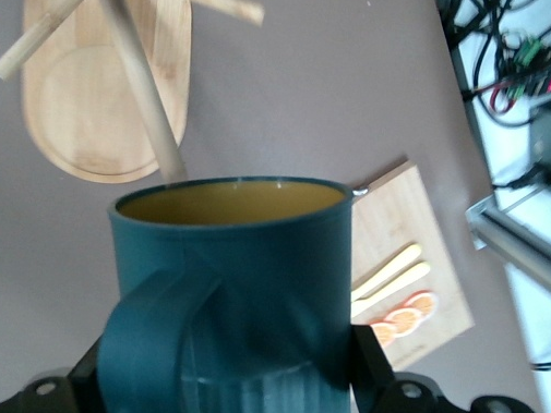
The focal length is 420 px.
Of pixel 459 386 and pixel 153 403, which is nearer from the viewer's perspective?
pixel 153 403

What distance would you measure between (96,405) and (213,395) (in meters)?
0.04

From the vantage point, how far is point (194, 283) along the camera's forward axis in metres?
0.10

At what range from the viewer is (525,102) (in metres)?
0.53

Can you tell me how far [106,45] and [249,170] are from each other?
184 mm

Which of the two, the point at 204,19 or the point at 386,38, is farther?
the point at 386,38

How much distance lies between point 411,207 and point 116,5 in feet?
1.33

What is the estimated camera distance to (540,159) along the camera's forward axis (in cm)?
55.4

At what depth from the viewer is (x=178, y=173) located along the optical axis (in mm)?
189

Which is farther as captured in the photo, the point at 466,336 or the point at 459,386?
the point at 459,386

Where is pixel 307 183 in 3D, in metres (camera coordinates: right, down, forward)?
(0.012, -0.009, 0.159)

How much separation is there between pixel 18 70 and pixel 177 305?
0.35 meters

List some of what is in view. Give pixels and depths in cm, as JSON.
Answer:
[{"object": "cup", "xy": [232, 308], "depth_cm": 10.3}]

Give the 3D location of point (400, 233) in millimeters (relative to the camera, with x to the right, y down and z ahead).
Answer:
(157, 34, 535)

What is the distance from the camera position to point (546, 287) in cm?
48.3

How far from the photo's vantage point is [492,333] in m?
0.72

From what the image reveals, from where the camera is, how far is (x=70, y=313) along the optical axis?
0.47 metres

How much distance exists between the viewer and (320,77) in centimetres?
42.8
